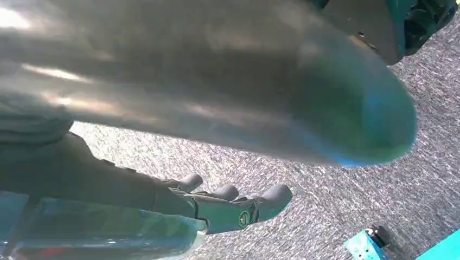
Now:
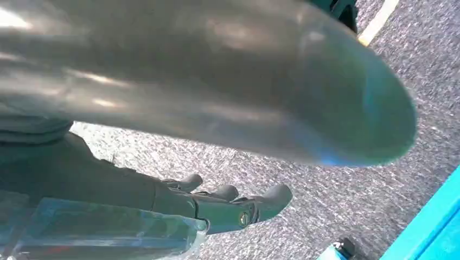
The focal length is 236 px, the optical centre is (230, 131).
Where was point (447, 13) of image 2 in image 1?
out of view
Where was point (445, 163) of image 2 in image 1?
out of view
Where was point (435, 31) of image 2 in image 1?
out of view
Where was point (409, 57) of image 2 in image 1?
out of view
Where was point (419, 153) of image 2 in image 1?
out of view
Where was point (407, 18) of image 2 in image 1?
out of view
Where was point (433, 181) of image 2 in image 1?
out of view
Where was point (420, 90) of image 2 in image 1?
out of view
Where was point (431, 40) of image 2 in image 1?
out of view
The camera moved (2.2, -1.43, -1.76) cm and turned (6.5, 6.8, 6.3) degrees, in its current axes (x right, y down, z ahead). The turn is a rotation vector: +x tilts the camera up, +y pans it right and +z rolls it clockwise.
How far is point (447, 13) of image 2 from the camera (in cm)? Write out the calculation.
Same point in image 1: out of view, so can't triangulate
Depth ~ 53.4 cm
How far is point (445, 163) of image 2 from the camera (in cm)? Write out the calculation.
Same point in image 1: out of view, so can't triangulate
Depth ~ 48.1 cm
